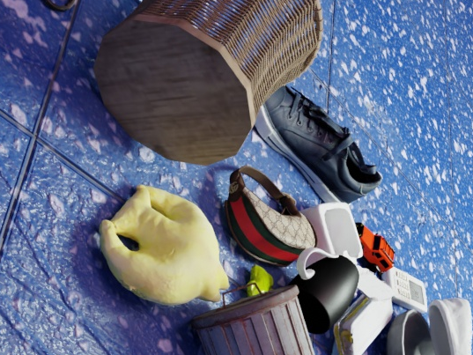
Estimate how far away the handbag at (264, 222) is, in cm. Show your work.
Edge pixels: (230, 177), (297, 259)
Physical size across the view: about 14.7 cm
Size in the image = sqrt((297 - 230)^2 + (259 - 177)^2) = 106 px
Focal length: about 810 px
Depth = focal length * physical size / size in the image = 810 * 14.7 / 106 = 112.3 cm
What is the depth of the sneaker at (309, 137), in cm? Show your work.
Edge pixels: (270, 96), (366, 193)
Physical size across the view: about 21.0 cm
Size in the image = sqrt((366 - 270)^2 + (193 - 96)^2) = 136 px
Depth = focal length * physical size / size in the image = 810 * 21.0 / 136 = 125.1 cm
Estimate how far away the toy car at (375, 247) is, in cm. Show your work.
Edge pixels: (356, 223), (391, 268)
Physical size across the view: about 9.6 cm
Size in the image = sqrt((391 - 356)^2 + (268 - 223)^2) = 57 px
Depth = focal length * physical size / size in the image = 810 * 9.6 / 57 = 136.4 cm
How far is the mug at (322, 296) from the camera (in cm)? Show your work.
Edge pixels: (315, 247), (315, 334)
Physical size across the view: about 12.1 cm
Size in the image = 334 - 247 = 87 px
Depth = focal length * physical size / size in the image = 810 * 12.1 / 87 = 112.7 cm
